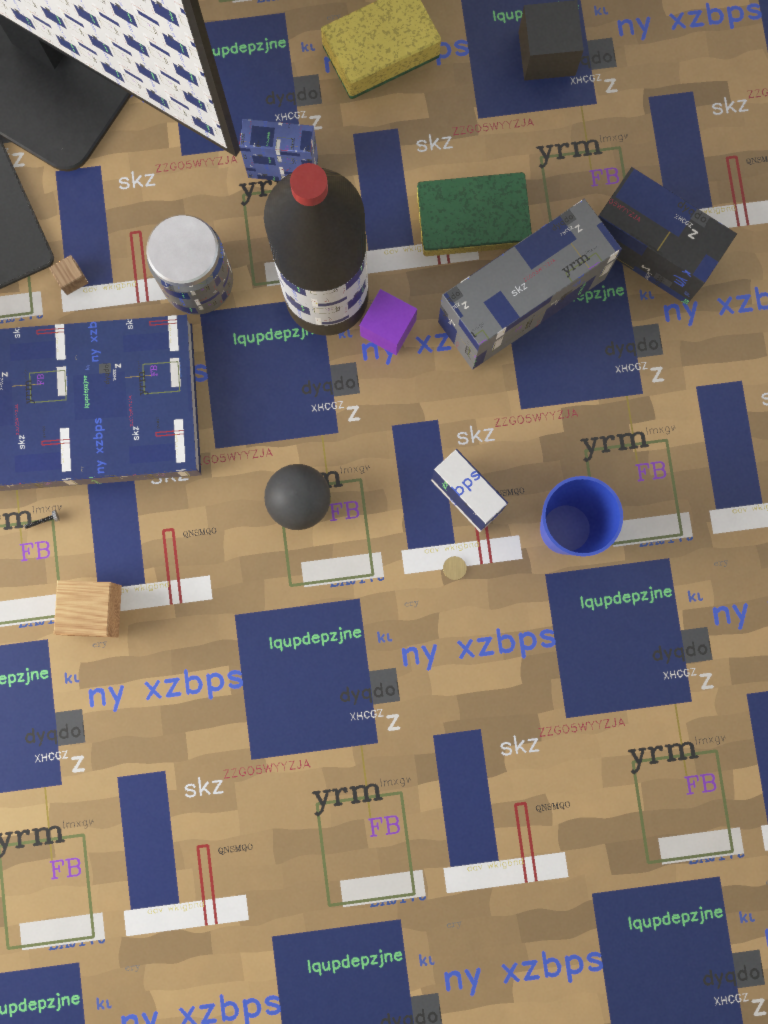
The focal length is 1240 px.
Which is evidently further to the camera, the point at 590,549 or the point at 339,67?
the point at 339,67

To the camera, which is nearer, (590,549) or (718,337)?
(590,549)

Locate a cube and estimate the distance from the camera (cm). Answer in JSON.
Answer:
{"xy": [388, 322], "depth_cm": 126.4}

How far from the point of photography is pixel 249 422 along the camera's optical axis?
4.250 ft

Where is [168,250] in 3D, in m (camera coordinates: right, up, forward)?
(-0.209, 0.254, 1.209)

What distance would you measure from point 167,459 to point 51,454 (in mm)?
117

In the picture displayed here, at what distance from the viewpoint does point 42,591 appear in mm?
1274

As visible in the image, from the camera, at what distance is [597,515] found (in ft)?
4.079

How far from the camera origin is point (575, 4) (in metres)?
1.292

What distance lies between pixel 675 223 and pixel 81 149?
2.051 ft

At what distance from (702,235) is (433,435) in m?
0.335

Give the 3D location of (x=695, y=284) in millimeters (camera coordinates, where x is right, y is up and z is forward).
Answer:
(313, 229, 1251)

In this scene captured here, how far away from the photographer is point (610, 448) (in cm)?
129.1

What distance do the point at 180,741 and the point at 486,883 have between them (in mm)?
337

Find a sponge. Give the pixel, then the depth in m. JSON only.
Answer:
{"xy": [473, 213], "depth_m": 1.296}

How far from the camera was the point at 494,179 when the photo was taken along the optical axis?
1.301 metres

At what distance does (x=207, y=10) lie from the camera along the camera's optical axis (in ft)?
4.433

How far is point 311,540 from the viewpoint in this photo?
1.280 metres

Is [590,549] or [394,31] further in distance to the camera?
[394,31]
